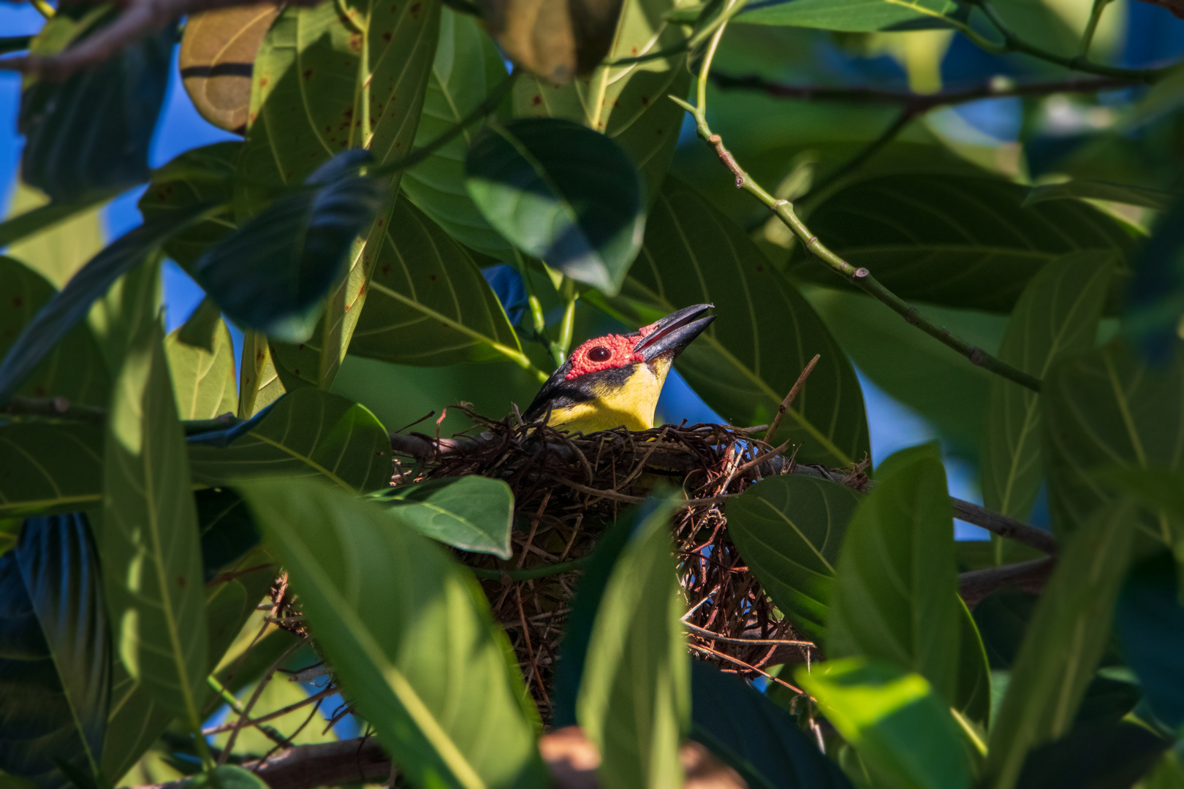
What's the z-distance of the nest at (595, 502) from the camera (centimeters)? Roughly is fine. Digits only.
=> 41
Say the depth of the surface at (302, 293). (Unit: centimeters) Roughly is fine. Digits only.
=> 28
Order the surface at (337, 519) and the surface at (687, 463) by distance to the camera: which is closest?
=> surface at (337, 519)
